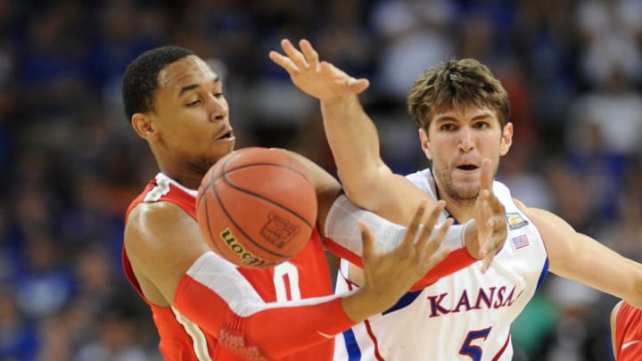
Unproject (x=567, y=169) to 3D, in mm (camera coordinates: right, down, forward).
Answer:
(2591, -112, 21516)

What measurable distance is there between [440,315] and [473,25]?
44.1ft

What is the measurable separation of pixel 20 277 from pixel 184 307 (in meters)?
14.3

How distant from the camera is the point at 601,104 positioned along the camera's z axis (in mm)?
22531

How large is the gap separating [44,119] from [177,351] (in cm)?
1595

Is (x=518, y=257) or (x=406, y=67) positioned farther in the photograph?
(x=406, y=67)

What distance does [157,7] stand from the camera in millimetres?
26250

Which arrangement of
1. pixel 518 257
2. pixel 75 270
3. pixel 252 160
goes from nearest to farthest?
1. pixel 252 160
2. pixel 518 257
3. pixel 75 270

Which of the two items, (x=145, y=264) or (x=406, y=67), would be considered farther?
(x=406, y=67)

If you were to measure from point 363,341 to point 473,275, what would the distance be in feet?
2.12

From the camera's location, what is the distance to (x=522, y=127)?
2227 centimetres

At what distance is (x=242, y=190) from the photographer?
26.8 ft

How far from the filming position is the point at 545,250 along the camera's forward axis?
10523mm

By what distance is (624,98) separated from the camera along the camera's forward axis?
22562 millimetres

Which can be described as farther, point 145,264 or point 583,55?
point 583,55

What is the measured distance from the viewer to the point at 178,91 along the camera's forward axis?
9641 millimetres

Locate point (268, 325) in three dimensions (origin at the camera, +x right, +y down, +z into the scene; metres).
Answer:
(-0.21, 0.58, 8.16)

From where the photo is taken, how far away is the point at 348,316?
7.97 metres

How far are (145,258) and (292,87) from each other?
15.1 meters

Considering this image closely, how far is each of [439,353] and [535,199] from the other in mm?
10981

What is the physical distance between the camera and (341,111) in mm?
8734

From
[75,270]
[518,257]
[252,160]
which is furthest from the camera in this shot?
[75,270]

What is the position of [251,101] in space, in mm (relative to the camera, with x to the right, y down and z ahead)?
(-807, -926, 23891)
